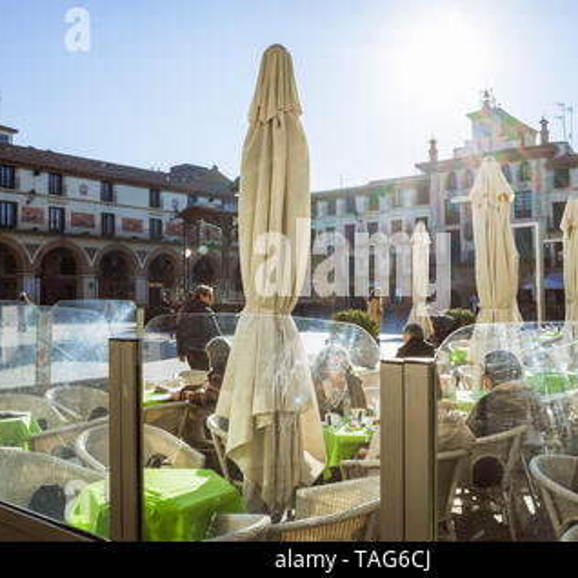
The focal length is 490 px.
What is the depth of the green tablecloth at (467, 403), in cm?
452.1
